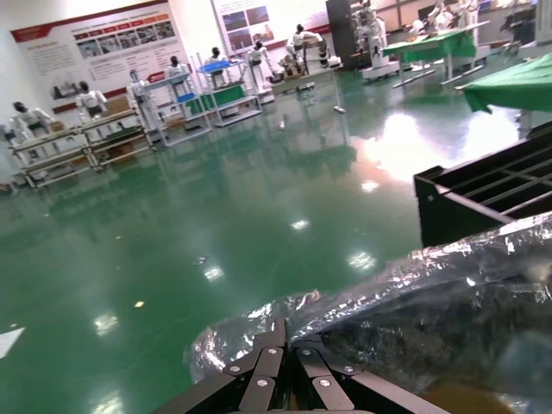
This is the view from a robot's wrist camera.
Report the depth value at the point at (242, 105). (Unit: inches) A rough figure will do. Depth: 272 in.
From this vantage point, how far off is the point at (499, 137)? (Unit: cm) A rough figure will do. 282 cm, roughly.
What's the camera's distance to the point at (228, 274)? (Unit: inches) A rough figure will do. The camera is 82 in from the point at (228, 274).
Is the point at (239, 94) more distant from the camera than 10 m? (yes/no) no
